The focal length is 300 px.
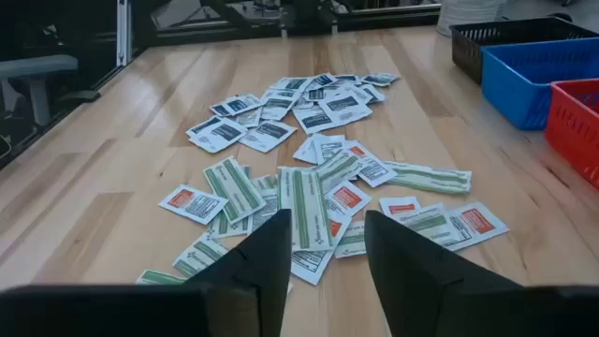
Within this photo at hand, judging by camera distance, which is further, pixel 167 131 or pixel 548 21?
pixel 548 21

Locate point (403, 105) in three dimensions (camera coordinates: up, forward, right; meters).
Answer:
(0.081, 0.385, 0.131)

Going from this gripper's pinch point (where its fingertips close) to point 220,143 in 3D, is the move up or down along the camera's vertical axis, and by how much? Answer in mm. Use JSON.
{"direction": "up", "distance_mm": 47}

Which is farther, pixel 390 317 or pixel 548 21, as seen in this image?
pixel 548 21

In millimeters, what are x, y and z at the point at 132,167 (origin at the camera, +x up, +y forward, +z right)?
(2, 326, -181)

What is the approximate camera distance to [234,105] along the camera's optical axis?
0.415 m

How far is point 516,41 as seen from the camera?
46.4 centimetres

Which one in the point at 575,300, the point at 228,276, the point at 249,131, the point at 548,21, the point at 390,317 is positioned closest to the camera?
the point at 575,300

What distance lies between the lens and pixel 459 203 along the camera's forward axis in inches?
9.94

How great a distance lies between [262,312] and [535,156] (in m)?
0.330

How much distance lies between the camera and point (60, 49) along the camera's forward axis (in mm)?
683

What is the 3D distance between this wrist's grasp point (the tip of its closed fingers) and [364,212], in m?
0.152

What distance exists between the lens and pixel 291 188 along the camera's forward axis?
28.0 cm

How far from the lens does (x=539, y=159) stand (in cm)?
28.7

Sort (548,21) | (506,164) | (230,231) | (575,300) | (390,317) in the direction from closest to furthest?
(575,300) → (390,317) → (230,231) → (506,164) → (548,21)

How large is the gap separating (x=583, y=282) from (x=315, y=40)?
555 millimetres

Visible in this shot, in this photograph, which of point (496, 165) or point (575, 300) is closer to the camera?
point (575, 300)

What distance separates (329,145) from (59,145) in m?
0.334

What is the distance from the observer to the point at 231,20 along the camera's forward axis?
646mm

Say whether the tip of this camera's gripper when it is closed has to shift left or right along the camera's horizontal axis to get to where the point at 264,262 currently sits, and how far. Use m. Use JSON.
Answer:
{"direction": "left", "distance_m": 0.018}

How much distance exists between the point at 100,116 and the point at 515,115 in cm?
52.4

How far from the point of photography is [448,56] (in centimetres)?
49.9

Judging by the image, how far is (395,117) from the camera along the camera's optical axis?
1.196 feet

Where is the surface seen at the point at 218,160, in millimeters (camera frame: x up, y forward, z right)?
(9, 324, -87)

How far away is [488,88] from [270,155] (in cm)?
28.2

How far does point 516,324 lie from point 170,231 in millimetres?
253

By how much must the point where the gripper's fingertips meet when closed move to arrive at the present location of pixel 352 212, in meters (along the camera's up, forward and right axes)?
(-0.017, 0.145, 0.033)
